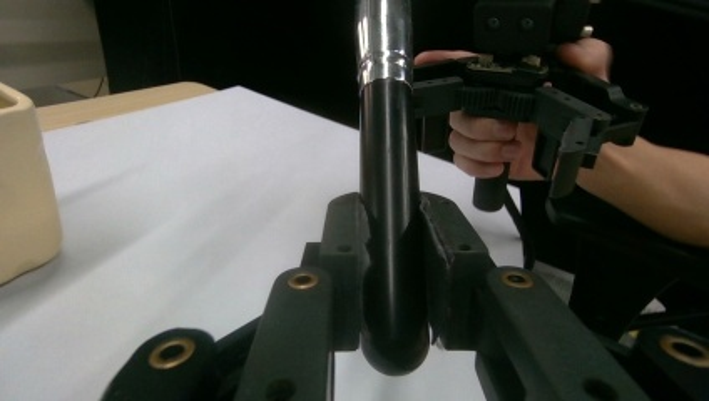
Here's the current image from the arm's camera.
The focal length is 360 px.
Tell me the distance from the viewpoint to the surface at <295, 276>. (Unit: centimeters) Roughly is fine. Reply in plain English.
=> Approximately 7 centimeters.
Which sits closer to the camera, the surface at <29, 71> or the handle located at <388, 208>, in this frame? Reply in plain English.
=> That would be the handle located at <388, 208>.
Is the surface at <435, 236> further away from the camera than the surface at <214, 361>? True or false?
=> true
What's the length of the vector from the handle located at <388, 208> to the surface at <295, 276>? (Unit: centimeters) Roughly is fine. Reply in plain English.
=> roughly 4 centimeters
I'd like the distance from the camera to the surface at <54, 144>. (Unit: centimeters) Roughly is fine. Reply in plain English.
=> The depth is 35 centimeters.
